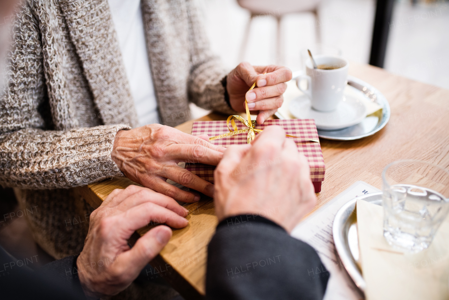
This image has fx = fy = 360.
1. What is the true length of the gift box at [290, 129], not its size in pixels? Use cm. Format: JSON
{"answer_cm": 20.6}
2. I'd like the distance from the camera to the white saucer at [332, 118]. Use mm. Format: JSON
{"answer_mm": 665}
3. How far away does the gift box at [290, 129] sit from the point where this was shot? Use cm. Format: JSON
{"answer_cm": 58.6}
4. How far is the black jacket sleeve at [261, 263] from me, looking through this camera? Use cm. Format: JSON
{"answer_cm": 37.5}
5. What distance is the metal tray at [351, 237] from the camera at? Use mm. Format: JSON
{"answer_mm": 447}
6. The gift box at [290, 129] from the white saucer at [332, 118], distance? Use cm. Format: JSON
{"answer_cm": 12.3}
